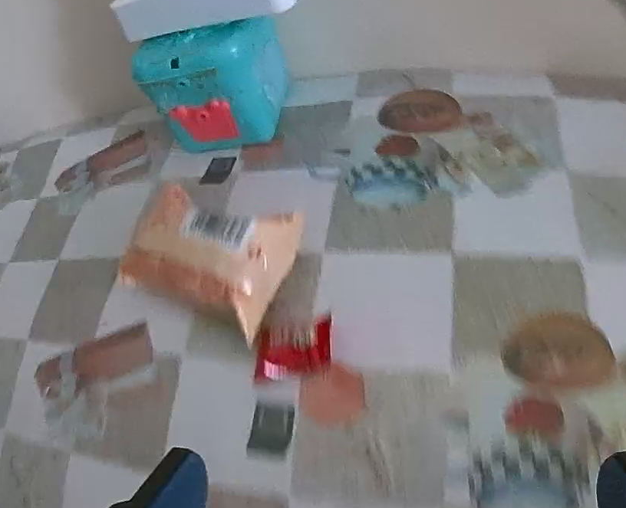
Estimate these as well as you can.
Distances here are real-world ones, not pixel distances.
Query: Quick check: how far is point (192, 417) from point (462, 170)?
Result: Around 7.7 inches, point to point.
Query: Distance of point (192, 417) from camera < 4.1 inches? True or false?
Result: false
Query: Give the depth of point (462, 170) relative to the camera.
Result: Somewhere near 10.1 inches.
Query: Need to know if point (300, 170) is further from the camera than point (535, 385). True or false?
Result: true
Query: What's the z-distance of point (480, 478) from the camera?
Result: 6.6 inches.
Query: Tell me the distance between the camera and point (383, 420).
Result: Point (383, 420) sits about 7.5 inches away.
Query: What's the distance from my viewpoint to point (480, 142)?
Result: The depth is 10.4 inches.
